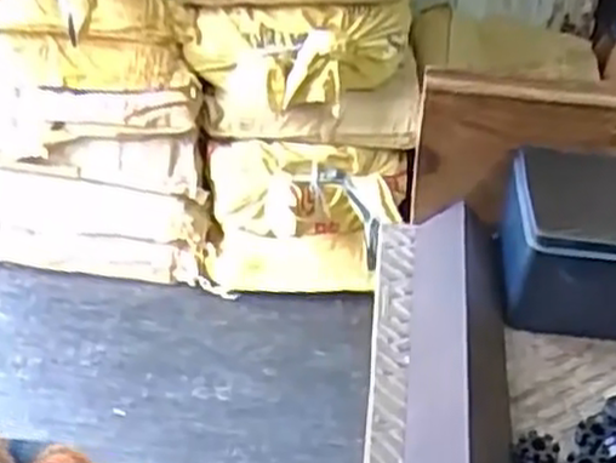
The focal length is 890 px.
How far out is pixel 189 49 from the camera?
1.74 metres

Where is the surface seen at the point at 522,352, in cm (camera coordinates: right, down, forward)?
(11.4, 6.4, 46.5)

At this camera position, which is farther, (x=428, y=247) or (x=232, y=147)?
(x=232, y=147)

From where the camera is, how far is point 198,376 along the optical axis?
166.9 centimetres

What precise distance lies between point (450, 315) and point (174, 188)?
138.8 centimetres

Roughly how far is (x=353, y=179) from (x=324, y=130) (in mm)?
122

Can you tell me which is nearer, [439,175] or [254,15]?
[439,175]

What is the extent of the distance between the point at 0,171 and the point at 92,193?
0.617ft

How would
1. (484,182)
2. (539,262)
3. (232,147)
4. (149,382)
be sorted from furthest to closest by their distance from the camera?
(232,147), (149,382), (484,182), (539,262)

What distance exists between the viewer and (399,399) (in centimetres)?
42.6

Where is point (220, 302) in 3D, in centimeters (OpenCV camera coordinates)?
(-18.8, 15.4, 190.4)

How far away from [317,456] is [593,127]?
1106 mm

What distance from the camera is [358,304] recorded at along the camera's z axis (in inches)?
76.16

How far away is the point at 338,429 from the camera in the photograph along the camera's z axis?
5.119ft

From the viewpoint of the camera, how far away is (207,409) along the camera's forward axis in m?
1.59

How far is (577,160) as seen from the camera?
1.731ft

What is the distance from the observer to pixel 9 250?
1.93 metres

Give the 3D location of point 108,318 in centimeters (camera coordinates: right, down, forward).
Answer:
(-40.4, 17.8, 180.7)

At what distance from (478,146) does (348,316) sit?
4.515 feet

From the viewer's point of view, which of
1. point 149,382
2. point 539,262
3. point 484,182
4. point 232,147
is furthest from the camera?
point 232,147

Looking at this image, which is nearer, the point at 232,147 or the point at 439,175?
the point at 439,175

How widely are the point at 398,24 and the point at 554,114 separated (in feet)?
4.63

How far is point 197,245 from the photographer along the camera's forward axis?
189.7cm
